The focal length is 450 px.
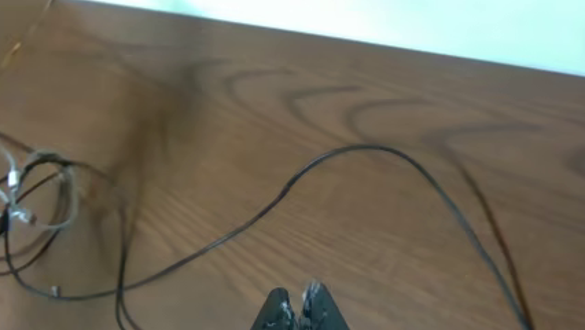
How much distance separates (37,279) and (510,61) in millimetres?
689

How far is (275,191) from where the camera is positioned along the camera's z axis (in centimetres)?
54.4

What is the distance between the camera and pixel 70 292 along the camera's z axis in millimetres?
606

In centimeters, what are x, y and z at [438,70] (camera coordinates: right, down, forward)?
(17.1, -11.0, 52.5)

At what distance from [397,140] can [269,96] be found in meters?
0.194

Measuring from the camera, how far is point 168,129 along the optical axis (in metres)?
0.665

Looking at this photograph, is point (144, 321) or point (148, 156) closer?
point (144, 321)

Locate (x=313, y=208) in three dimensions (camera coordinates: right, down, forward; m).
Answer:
(0.024, 0.050, 0.514)

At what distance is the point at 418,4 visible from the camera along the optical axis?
0.473 m

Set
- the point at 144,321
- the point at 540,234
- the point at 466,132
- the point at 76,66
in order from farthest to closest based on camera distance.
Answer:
the point at 76,66, the point at 144,321, the point at 466,132, the point at 540,234

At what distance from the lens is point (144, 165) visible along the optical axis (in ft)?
2.139

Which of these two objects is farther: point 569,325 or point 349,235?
point 349,235

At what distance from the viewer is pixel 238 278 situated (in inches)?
20.24

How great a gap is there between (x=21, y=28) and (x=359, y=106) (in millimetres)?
822

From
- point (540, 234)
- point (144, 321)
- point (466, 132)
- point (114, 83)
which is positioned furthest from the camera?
point (114, 83)

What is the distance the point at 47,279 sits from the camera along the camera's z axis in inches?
24.94

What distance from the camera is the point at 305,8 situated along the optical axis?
1.890 ft

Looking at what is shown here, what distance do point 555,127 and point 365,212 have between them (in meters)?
0.207

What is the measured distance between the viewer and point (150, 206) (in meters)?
0.613

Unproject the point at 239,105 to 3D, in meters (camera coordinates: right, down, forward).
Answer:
(-0.075, -0.084, 0.627)

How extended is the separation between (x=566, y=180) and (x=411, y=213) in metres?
0.147

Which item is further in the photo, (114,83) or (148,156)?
(114,83)

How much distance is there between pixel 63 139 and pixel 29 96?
0.600 feet
